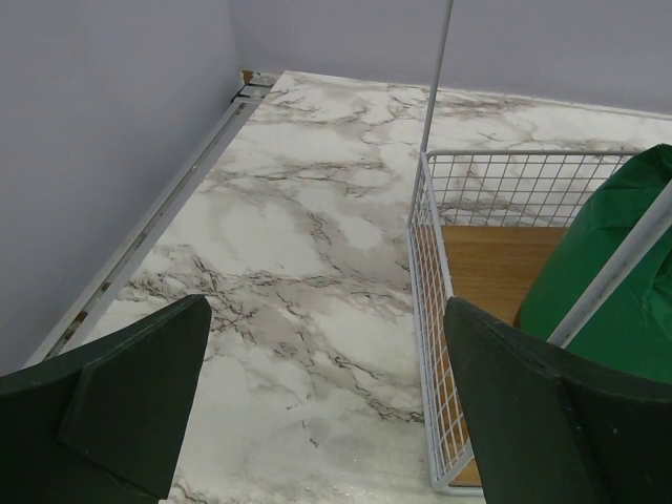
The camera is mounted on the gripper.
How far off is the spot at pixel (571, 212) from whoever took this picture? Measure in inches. Roughly 14.1 inches
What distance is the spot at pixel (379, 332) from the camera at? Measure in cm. Roughly 28.7 centimetres
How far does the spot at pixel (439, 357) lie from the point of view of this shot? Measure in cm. Roughly 25.9 centimetres
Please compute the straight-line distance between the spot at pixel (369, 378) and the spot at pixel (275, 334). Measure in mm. Roughly 71 millimetres
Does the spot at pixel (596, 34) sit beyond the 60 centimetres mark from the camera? No
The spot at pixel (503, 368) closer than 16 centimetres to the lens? Yes
